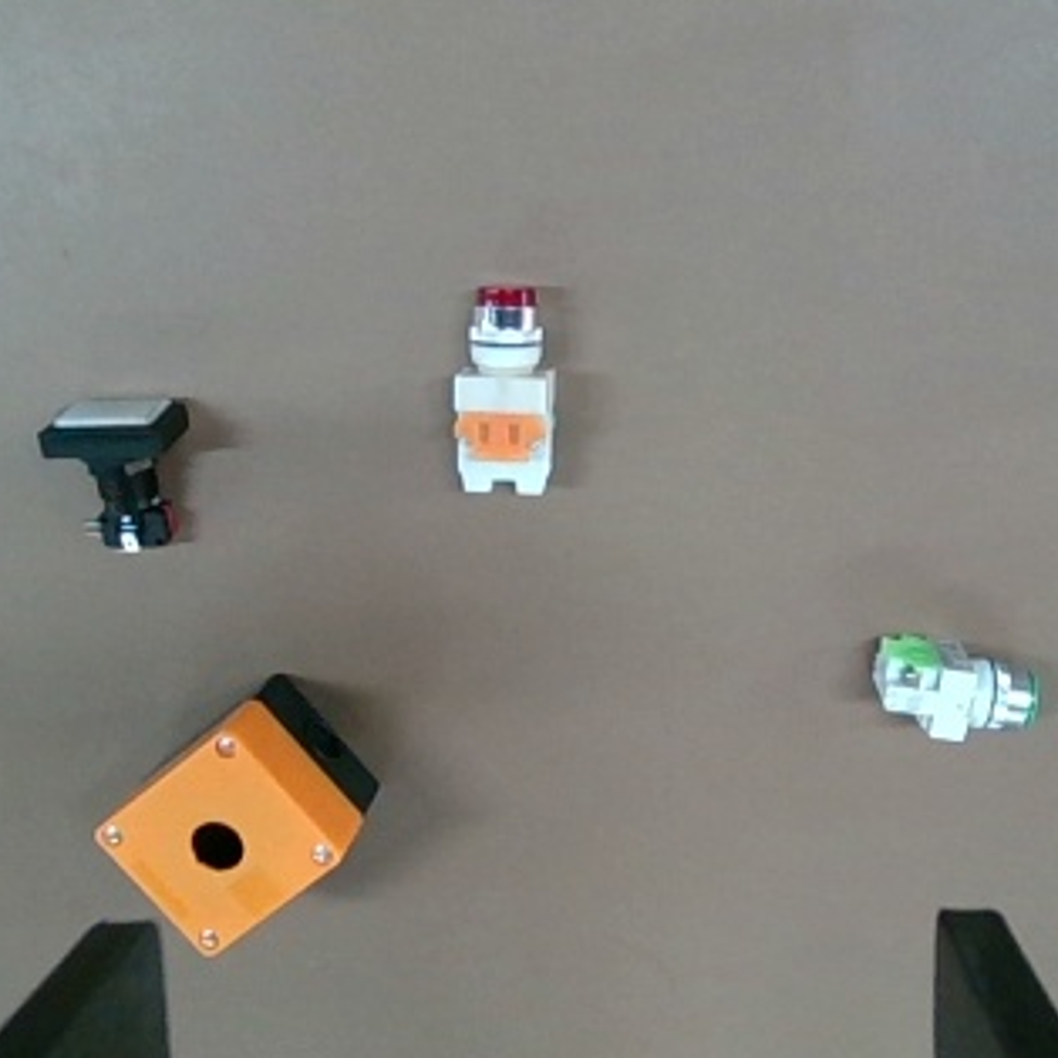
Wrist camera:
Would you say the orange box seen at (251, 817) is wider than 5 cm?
yep
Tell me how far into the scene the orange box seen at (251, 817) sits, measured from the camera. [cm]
51.8 cm
